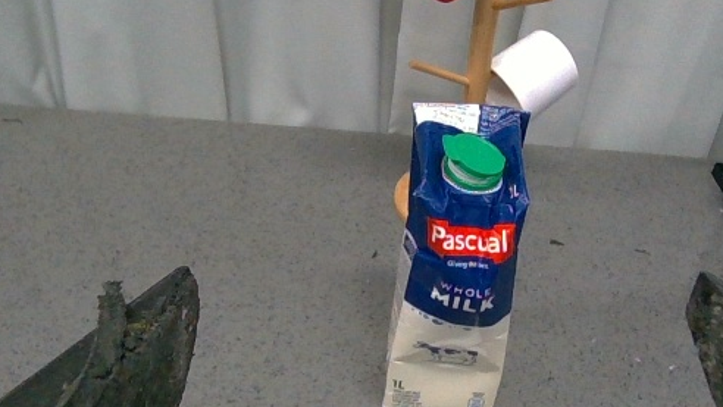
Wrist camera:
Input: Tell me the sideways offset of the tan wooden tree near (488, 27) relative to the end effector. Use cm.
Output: I'd say 7.6 centimeters right.
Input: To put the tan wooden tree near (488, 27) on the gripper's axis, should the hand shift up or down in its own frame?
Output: It's down.
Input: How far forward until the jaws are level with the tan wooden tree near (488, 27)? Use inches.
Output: 15.9 inches from the fingertips.
